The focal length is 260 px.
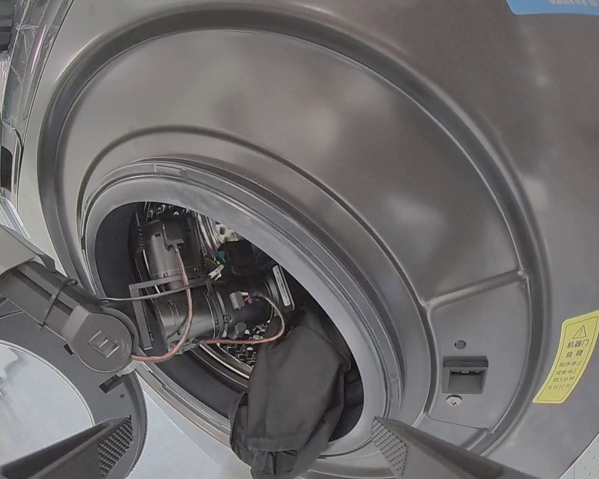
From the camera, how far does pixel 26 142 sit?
5.77 inches

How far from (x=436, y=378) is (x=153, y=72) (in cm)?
20.0

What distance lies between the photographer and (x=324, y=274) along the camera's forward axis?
0.365 feet

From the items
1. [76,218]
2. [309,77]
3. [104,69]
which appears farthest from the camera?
[76,218]

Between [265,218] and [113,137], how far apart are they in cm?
11.0

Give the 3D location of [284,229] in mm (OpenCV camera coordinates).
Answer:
(-6, -5, 110)

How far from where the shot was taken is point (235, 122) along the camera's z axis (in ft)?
0.328

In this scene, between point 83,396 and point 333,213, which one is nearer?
point 333,213

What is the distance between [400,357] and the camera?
0.119 metres

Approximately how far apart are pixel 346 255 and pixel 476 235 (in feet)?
0.164

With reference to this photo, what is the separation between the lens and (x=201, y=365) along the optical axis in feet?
1.056

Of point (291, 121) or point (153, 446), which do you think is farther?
point (153, 446)

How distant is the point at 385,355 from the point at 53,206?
31.2cm

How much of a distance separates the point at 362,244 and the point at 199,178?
77 mm

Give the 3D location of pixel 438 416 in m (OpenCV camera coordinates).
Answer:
(0.087, 0.098, 0.124)

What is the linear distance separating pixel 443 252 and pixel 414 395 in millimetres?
89

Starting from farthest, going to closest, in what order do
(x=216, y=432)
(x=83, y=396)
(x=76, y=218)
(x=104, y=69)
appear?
(x=216, y=432), (x=83, y=396), (x=76, y=218), (x=104, y=69)

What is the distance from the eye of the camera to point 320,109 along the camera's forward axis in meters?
0.085

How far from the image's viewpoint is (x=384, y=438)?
8.3cm

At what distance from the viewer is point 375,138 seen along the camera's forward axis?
0.274 ft

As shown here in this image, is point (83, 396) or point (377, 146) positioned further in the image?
point (83, 396)

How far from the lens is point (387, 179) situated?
0.291ft

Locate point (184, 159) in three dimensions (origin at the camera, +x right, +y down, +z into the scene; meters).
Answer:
(-0.054, -0.040, 0.117)
